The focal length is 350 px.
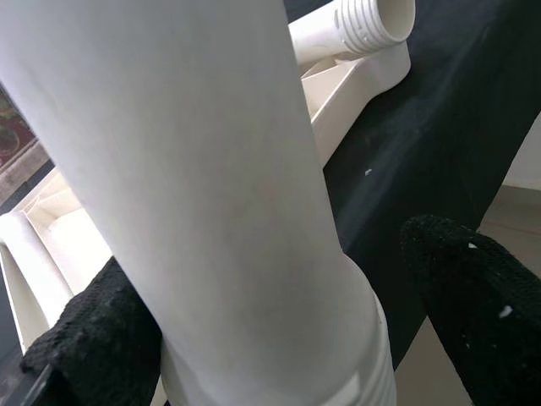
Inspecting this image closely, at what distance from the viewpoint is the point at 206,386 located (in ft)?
0.218

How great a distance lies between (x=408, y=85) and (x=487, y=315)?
259 mm

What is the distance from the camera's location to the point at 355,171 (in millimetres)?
255

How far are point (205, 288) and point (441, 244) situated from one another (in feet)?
0.183

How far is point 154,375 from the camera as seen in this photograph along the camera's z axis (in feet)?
0.228

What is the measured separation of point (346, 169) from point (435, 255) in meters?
0.185

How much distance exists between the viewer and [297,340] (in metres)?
0.061

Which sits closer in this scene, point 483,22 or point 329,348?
point 329,348

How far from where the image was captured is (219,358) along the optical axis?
0.205 ft

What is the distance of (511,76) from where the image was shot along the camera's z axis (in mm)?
298

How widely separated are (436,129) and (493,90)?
0.267 feet

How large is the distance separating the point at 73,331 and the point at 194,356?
2.1 cm

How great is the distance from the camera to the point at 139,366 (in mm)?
64

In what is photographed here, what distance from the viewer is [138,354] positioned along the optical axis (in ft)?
0.208

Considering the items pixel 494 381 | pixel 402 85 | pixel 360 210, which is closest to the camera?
pixel 494 381

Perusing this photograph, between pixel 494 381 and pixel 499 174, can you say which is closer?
pixel 494 381

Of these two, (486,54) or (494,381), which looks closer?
(494,381)

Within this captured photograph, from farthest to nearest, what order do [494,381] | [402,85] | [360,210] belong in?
[402,85] → [360,210] → [494,381]

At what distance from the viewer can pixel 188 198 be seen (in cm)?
5.3

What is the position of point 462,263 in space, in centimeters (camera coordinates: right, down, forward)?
(4.0, 1.3, 7.2)

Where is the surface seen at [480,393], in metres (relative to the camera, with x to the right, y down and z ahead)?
(0.041, 0.038, 0.068)

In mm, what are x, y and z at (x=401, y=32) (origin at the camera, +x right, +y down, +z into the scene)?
(94, -126, 252)
